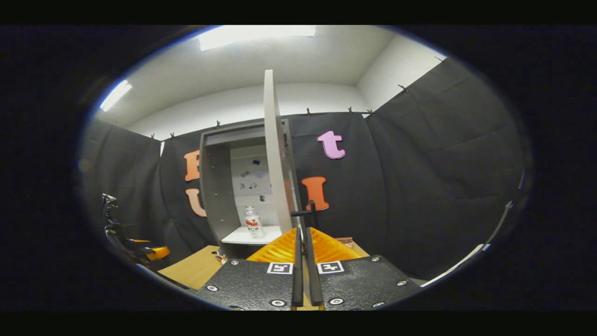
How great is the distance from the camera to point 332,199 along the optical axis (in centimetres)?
104.0

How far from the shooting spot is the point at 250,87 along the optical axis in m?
1.186

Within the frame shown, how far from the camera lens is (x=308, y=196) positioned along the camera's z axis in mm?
1041

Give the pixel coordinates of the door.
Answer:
(274,154)

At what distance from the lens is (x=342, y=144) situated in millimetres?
1084

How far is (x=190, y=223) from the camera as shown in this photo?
928 mm

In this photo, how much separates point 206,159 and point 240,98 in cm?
105.1

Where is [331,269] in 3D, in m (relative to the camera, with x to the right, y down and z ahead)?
(0.020, 0.061, 0.065)

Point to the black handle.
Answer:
(311,212)

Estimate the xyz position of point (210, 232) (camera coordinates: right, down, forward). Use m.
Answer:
(-0.814, 0.559, 1.006)

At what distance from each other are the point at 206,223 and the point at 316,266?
4.345 ft

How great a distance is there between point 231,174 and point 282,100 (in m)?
0.963

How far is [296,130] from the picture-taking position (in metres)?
1.103

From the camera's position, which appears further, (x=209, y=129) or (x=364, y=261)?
(x=209, y=129)

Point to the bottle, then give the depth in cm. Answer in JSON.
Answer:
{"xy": [252, 223], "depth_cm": 60.7}

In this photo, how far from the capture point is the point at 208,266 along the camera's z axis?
62.9 cm

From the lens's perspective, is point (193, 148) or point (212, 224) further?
point (193, 148)

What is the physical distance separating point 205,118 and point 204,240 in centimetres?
136.7

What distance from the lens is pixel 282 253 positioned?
0.095 m

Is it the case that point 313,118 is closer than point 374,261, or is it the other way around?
point 374,261
